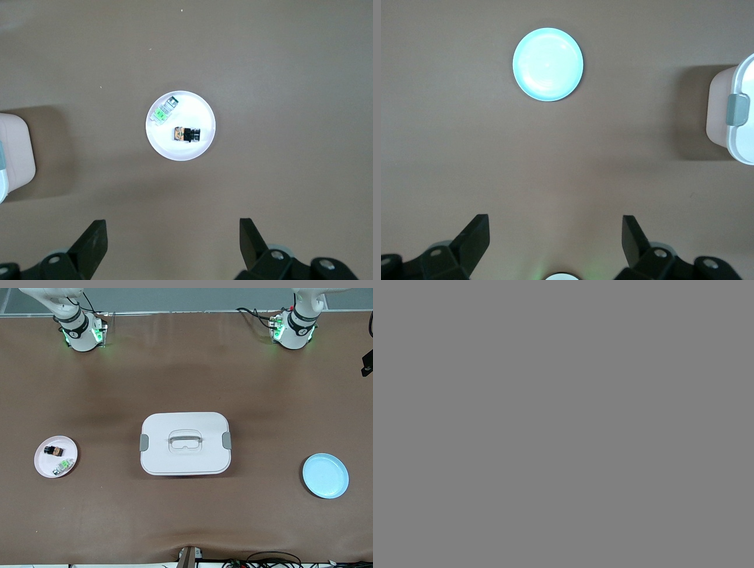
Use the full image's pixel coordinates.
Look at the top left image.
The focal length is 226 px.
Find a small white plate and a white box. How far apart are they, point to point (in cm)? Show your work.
Small white plate: at (198, 153), depth ≈ 60.7 cm
White box: at (16, 153), depth ≈ 55.1 cm
Gap in the image plane ≈ 44.9 cm
Depth gap = 60.7 - 55.1 = 5.6 cm
Total distance = √(gap in the image plane² + depth gap²) = √(44.9² + 5.6²) = 45.2 cm
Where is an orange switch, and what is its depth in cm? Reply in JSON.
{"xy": [186, 134], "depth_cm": 59.2}
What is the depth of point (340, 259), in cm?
63.8
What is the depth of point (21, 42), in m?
0.60
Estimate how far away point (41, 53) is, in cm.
60.3
